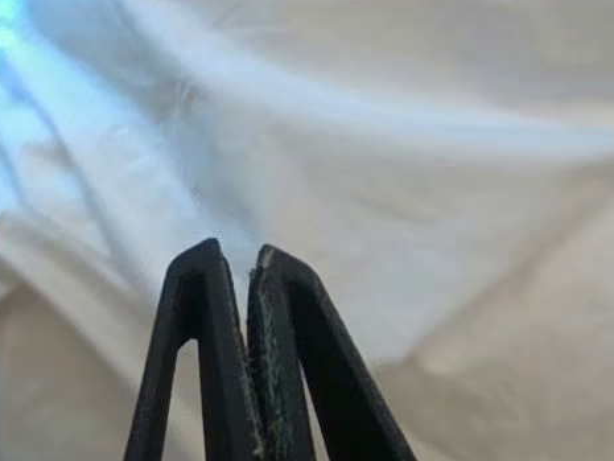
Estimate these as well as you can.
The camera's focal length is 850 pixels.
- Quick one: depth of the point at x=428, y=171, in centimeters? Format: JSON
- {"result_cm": 36.9}
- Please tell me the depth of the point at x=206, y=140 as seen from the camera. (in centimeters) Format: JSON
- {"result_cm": 37.7}
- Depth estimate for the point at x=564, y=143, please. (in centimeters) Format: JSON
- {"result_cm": 37.8}
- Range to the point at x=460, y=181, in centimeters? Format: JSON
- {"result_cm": 37.0}
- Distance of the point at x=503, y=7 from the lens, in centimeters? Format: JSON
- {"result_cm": 37.6}
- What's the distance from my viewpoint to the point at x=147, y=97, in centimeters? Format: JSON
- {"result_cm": 39.9}
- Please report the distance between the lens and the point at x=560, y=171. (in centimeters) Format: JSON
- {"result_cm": 37.5}
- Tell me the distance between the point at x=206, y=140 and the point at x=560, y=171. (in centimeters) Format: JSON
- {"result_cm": 14.8}
